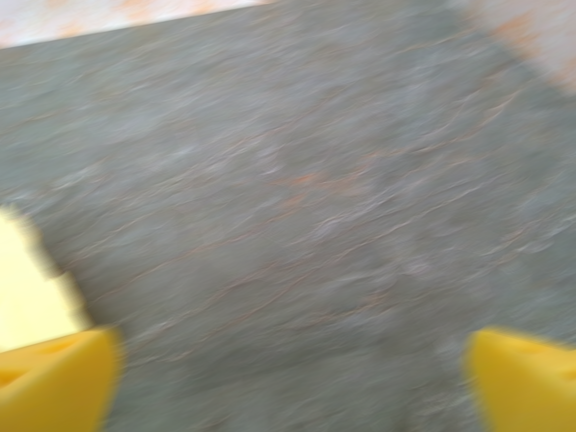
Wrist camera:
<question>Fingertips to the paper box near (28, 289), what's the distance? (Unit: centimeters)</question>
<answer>13.6 cm</answer>
